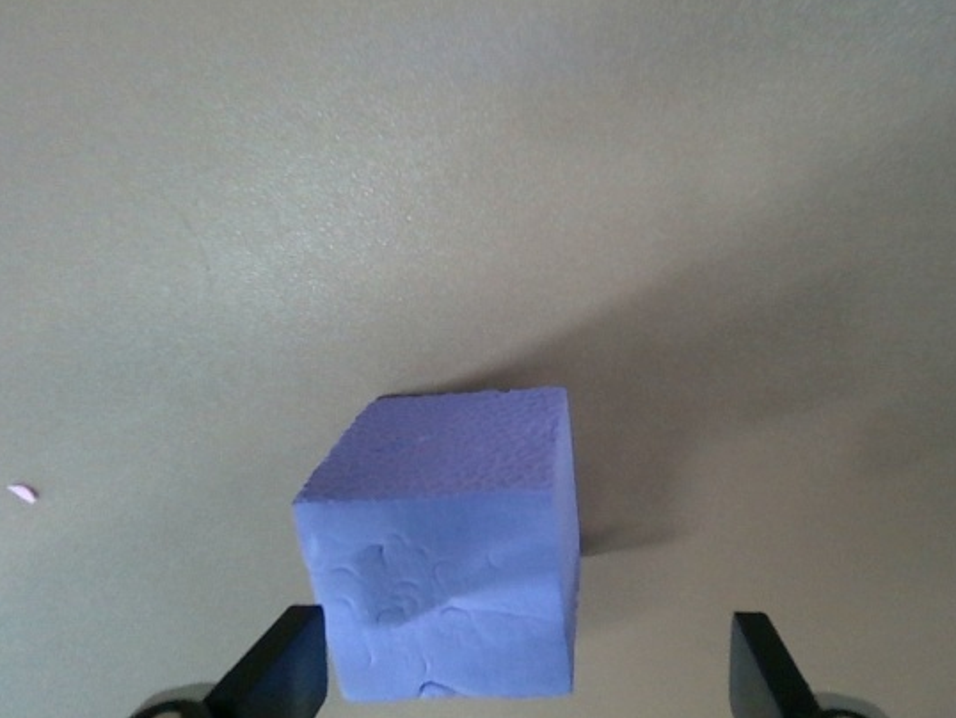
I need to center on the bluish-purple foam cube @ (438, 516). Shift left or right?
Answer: left
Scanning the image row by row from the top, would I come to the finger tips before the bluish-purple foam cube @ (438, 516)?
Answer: no
